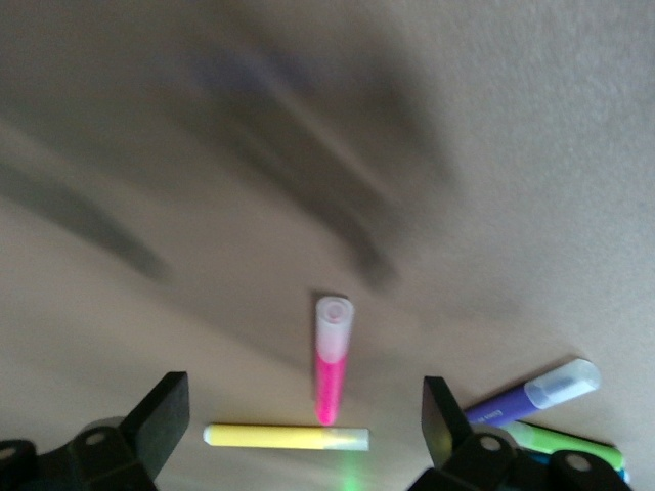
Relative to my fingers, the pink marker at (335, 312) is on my right.
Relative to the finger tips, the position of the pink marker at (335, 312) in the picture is higher.
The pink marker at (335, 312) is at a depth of 7 inches.
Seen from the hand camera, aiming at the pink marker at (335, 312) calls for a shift up.
